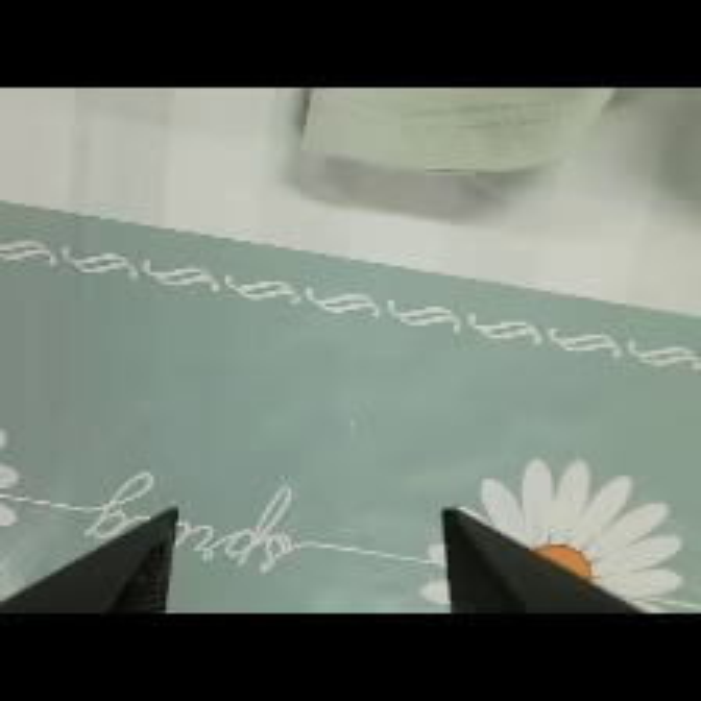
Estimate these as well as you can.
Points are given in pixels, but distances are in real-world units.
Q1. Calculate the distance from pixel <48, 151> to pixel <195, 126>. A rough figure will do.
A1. 6 cm

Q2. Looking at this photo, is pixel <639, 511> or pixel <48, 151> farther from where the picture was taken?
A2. pixel <639, 511>

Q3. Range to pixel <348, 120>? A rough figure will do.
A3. 29 cm

